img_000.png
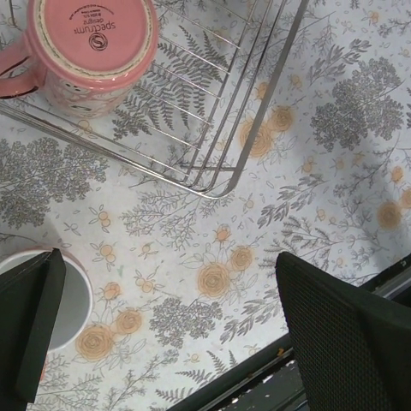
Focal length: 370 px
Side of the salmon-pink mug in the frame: left.
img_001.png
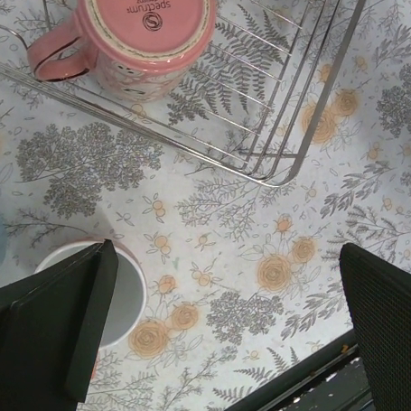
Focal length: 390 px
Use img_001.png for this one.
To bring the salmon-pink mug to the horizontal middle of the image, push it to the right.
